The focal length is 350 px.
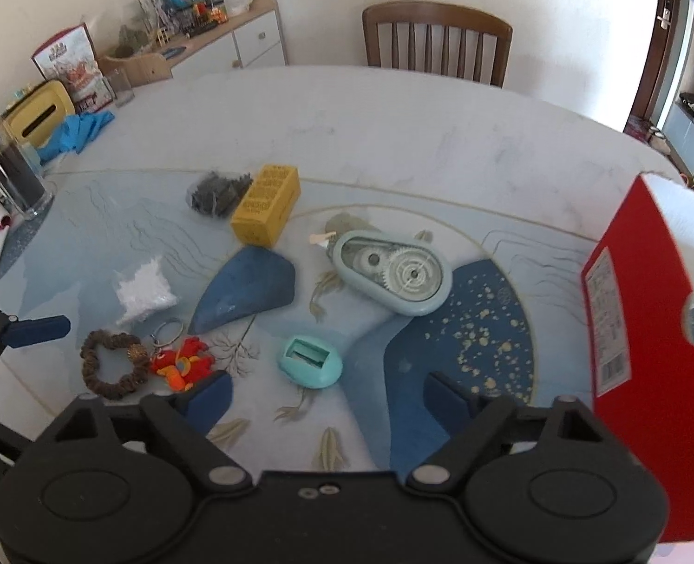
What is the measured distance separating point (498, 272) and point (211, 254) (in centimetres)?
23.6

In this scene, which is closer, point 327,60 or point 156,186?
point 156,186

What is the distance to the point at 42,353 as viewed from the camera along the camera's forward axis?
23.1cm

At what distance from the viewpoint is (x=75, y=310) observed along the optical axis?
25.8 centimetres

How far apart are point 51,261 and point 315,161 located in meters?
0.336

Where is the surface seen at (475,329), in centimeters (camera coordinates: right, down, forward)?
(8.9, 3.2, 22.6)

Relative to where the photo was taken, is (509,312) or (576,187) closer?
(509,312)

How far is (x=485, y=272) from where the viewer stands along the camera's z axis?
25.1 cm

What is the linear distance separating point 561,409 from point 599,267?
19.5 cm

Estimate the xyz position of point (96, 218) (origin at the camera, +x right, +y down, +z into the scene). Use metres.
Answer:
(-0.301, -0.081, 0.334)

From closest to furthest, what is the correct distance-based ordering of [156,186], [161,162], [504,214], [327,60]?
[504,214] → [156,186] → [161,162] → [327,60]

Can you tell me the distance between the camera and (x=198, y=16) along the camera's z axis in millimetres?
772

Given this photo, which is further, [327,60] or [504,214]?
[327,60]

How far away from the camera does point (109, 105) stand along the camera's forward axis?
0.571 meters

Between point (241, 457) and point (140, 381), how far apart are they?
92mm

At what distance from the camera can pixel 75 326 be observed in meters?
0.247

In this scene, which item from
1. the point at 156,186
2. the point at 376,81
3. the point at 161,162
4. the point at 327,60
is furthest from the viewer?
the point at 327,60

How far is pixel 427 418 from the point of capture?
19.4 centimetres

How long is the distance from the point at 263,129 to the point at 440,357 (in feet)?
1.109

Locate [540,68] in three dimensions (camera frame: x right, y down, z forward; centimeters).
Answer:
(65.6, -72.5, 86.5)

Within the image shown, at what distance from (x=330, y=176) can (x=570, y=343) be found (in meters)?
0.258

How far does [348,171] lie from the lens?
0.328 m

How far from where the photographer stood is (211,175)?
1.045ft
